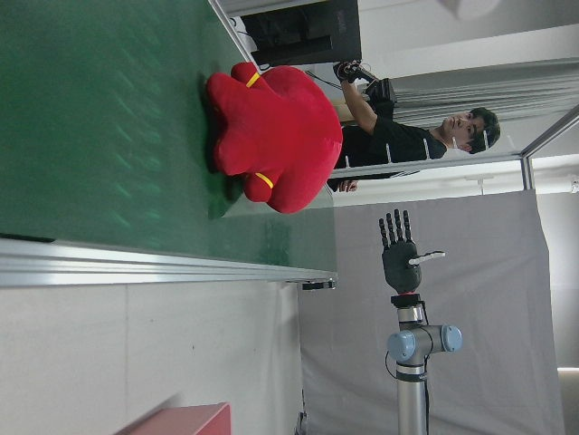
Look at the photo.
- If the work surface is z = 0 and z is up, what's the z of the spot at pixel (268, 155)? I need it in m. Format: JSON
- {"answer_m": 0.043}
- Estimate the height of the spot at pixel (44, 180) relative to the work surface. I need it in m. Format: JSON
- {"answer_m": 0.000}
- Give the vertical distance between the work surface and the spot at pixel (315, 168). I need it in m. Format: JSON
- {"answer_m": 0.083}
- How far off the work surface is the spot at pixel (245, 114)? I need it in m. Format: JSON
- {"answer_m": 0.031}
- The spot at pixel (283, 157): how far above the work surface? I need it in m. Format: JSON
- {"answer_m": 0.055}
